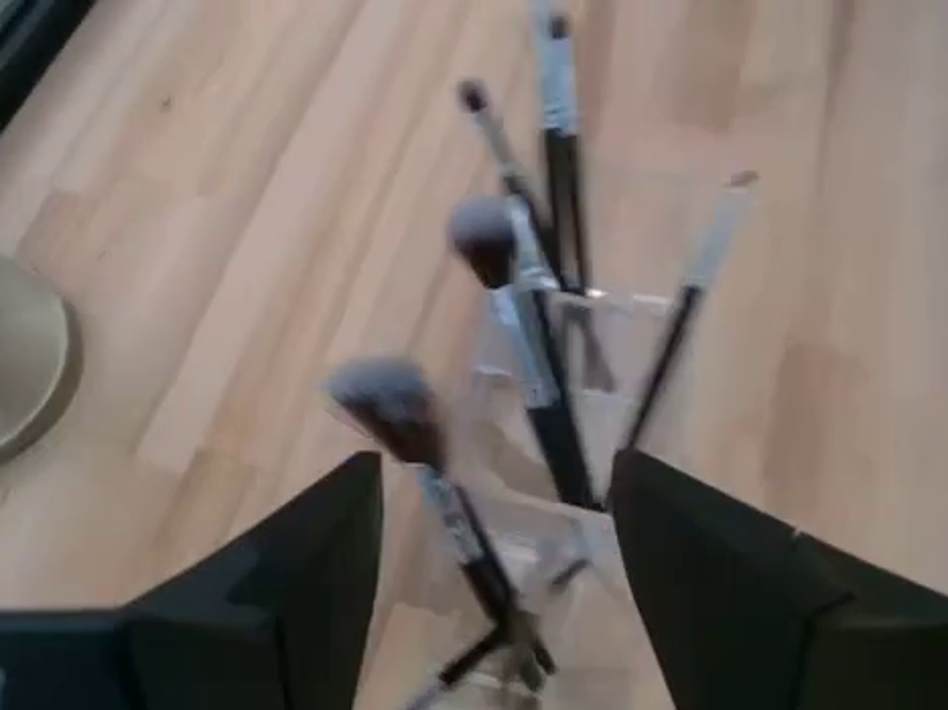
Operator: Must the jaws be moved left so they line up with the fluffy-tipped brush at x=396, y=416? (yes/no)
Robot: yes
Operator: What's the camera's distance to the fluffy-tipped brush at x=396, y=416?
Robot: around 14.6 cm
